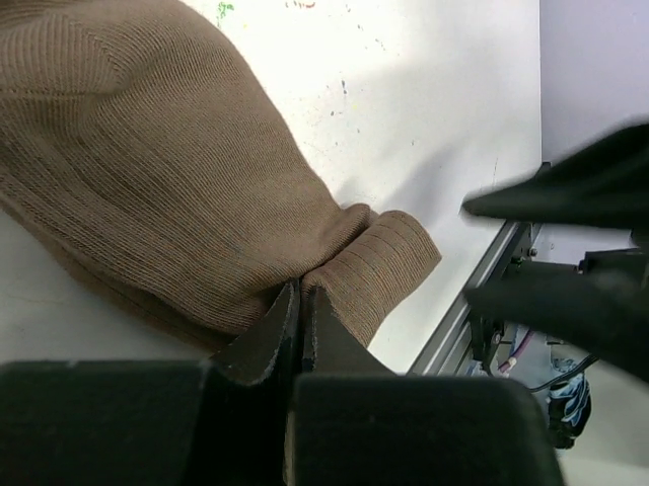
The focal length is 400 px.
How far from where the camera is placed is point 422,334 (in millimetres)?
276

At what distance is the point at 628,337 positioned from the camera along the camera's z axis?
15.0 cm

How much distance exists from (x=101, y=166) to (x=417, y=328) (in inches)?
8.71

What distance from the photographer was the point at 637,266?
12.69 inches

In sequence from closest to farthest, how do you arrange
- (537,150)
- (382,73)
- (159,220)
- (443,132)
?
1. (159,220)
2. (382,73)
3. (443,132)
4. (537,150)

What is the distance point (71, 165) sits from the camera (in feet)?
0.312

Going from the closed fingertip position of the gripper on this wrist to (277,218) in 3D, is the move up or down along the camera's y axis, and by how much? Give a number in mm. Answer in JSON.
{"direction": "up", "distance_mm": 28}

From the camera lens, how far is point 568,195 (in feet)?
0.486

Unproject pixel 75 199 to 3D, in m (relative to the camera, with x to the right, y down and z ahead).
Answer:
(-0.060, -0.011, 0.096)

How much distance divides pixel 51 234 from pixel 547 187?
169 millimetres

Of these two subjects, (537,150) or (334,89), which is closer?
(334,89)

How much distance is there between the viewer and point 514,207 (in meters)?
0.151

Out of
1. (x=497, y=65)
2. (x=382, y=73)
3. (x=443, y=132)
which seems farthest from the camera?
(x=497, y=65)

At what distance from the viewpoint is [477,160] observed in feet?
1.121

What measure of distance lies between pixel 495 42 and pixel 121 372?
42.0cm

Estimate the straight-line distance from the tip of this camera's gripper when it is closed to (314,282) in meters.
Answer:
0.005

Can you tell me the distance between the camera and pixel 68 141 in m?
0.093

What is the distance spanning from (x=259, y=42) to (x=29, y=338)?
0.384ft

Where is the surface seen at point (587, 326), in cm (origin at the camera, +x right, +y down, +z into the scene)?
(10.7, 3.3, 15.8)

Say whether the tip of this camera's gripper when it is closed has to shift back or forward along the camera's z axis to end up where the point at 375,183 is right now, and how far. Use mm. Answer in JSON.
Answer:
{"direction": "forward", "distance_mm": 63}

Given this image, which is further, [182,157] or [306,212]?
[306,212]

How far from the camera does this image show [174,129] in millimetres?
112

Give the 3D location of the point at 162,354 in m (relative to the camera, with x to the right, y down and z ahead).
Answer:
(-0.049, 0.034, 0.121)

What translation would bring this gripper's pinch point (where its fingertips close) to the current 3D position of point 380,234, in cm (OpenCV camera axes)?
(3.0, -2.2, 1.6)

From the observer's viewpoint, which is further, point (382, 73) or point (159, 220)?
point (382, 73)

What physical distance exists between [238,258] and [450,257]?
218 millimetres

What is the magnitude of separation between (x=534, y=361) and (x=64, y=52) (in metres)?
0.701
